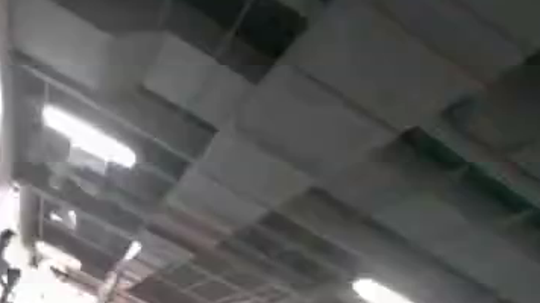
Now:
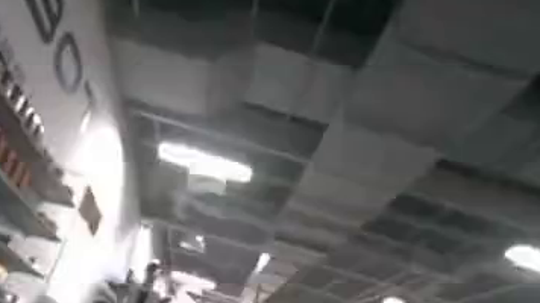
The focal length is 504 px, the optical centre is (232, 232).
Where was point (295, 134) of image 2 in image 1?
[186, 131]
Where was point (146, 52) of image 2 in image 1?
[46, 6]
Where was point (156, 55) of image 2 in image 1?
[57, 13]
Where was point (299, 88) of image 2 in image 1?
[198, 87]
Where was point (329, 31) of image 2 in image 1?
[236, 40]
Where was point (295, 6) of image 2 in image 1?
[208, 5]
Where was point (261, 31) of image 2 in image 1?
[171, 20]
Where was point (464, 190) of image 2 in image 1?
[329, 220]
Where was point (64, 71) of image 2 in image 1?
out of view
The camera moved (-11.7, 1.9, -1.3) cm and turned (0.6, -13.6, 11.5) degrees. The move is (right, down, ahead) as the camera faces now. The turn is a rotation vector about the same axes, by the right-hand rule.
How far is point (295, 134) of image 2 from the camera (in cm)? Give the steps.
Same point in image 1: (186, 131)
Lens distortion: small
Corrected for the turn = (186, 131) rotated by (-0.6, 13.6, -11.5) degrees = (287, 135)
Parallax in x = 287 − 295 = -8 px, too small to triangulate
Depth by eye ≈ 646.3 cm
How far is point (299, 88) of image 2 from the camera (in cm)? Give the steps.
Same point in image 1: (198, 87)
Lens distortion: small
Corrected for the turn = (198, 87) rotated by (-0.6, 13.6, -11.5) degrees = (290, 90)
Parallax in x = 290 − 299 = -9 px, too small to triangulate
Depth by eye ≈ 547.8 cm
